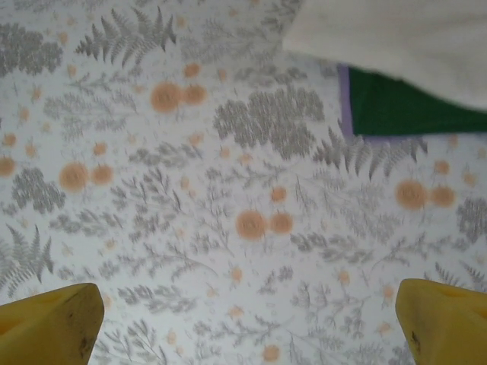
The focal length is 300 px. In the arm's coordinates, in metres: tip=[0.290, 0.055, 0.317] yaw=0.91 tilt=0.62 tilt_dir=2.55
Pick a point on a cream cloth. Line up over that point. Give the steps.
Cream cloth: pixel (424, 43)
Spot straight below the gripper: (258, 249)
Gap right in the image ≈ 0.207 m
Gap up in the image ≈ 0.239 m
Image right, in the arm's axes = (cos(yaw), sin(yaw)) = (cos(0.91), sin(0.91)) = (0.614, 0.790)
Image up, in the arm's axes = (-sin(yaw), cos(yaw)) = (-0.790, 0.614)
Move = gap right · image right + gap up · image up = 0.207 · (0.614, 0.790) + 0.239 · (-0.790, 0.614) = (-0.062, 0.310) m
Target = tip + move = (0.290, 0.055) + (-0.062, 0.310) = (0.228, 0.365) m
Length of the move = √((-0.062)² + 0.310²) = 0.316 m
Lined up already (within 0.02 m)? 0.316 ≥ 0.02, so no
